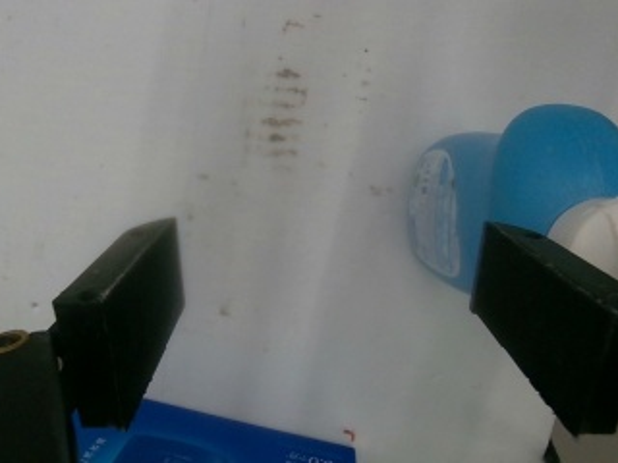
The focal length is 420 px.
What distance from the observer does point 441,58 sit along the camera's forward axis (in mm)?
289

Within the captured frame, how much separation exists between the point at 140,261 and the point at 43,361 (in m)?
0.026

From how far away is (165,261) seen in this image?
93 millimetres

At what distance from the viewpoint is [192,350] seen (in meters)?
0.318

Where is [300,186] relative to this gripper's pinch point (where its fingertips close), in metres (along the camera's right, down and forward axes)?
(-0.011, -0.039, 0.189)

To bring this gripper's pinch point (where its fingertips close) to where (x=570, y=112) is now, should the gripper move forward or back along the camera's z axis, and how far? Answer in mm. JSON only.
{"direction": "forward", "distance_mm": 36}

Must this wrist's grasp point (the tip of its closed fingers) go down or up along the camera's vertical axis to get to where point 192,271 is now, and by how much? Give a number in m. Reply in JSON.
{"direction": "down", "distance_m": 0.023}

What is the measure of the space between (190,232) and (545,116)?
0.776 feet

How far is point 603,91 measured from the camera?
0.944 ft

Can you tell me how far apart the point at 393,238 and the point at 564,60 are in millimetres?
163

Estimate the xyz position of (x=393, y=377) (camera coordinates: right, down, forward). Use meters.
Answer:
(0.062, 0.109, 0.315)

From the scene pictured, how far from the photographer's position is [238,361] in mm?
317

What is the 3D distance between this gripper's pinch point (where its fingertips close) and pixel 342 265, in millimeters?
196

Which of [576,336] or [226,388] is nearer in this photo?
[576,336]

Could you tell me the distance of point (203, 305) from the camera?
31.4 cm

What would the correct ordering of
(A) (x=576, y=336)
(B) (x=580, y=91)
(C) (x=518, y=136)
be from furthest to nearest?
(B) (x=580, y=91), (C) (x=518, y=136), (A) (x=576, y=336)

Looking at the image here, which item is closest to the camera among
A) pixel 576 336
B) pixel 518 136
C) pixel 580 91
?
pixel 576 336

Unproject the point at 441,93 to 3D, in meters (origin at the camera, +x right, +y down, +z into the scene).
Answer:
(0.090, -0.095, 0.291)

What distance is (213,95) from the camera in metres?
0.296

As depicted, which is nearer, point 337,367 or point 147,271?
point 147,271

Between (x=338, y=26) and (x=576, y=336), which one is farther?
(x=338, y=26)

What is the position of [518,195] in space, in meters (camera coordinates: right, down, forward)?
(0.070, -0.012, 0.143)

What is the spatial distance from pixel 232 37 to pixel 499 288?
266 mm

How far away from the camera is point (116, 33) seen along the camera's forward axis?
0.964 feet

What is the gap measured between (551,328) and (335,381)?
0.257 meters

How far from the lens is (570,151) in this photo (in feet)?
0.451

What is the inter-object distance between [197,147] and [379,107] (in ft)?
0.434
